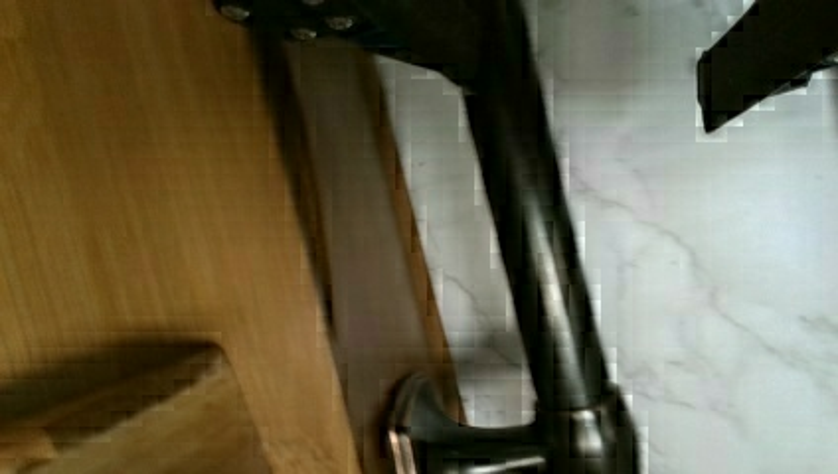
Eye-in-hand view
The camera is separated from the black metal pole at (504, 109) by 15.8 centimeters.
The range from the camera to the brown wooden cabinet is 12.9 centimeters.
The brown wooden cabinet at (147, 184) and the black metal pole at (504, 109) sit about 8.7 centimeters from each other.
